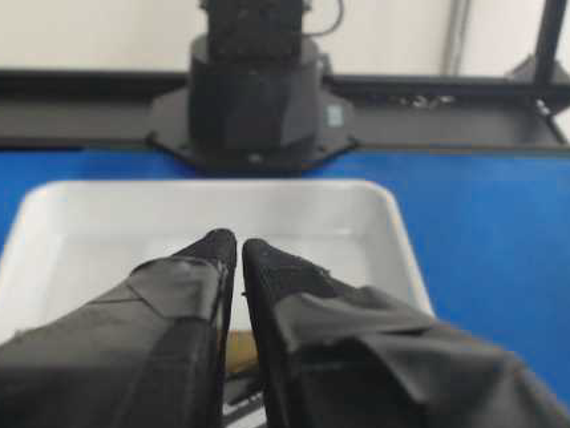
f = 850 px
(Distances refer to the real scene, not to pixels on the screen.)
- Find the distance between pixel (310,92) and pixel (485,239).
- approx. 19.1 cm
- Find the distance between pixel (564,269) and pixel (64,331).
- approx. 59.9 cm
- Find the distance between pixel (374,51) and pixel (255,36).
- approx. 79.7 cm
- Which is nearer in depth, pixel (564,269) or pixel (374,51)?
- pixel (564,269)
